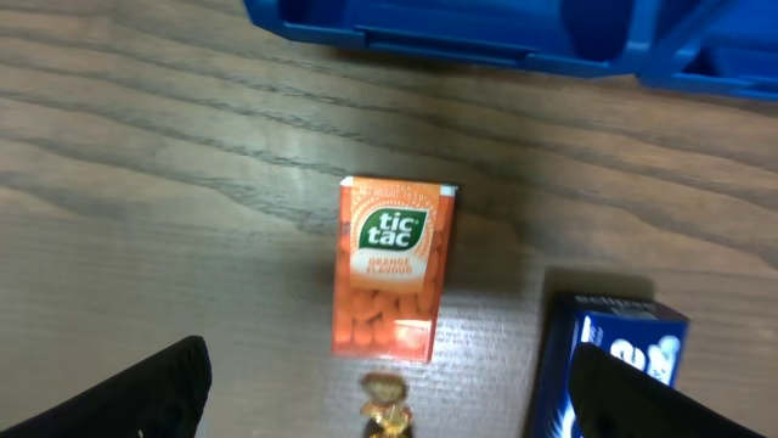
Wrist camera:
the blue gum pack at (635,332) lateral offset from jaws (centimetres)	right 8.1
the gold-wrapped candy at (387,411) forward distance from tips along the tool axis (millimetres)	31
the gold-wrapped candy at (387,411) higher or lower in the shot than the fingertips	lower
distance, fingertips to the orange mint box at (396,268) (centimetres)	4.4
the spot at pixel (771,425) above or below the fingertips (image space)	below
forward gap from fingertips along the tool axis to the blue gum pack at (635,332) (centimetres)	3.2
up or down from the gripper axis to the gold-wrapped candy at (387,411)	down
